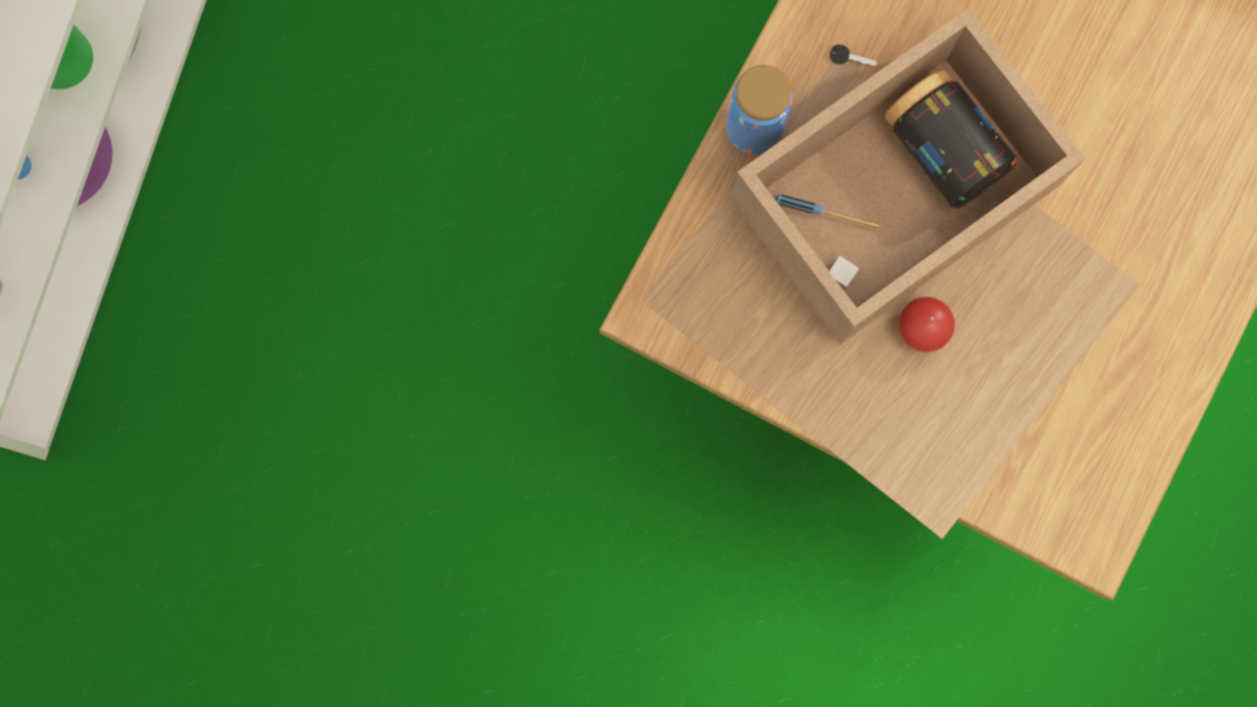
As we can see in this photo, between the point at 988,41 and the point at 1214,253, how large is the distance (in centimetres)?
35.4

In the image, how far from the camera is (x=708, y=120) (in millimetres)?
2833

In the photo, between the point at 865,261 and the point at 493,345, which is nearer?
the point at 865,261

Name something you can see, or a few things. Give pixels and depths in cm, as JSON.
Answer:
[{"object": "cube", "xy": [843, 272], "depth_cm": 196.2}, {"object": "screwdriver", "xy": [812, 208], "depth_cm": 198.6}]

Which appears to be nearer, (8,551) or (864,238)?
(864,238)

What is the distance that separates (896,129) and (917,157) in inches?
1.47

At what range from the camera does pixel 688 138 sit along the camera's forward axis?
2.828m

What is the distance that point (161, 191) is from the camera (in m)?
2.815

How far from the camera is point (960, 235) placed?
6.148 feet

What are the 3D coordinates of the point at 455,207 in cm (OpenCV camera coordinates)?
(-26.6, -22.5, 281.1)

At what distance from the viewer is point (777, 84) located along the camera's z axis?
187.7 cm

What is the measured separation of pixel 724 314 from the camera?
6.505 ft

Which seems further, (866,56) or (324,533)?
(324,533)

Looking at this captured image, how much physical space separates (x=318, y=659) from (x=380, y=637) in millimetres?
97

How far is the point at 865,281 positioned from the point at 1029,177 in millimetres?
217

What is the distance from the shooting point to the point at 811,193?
200.0 centimetres

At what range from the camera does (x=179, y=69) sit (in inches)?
111.48

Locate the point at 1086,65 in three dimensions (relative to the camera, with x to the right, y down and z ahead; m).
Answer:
(0.509, -0.320, 2.027)
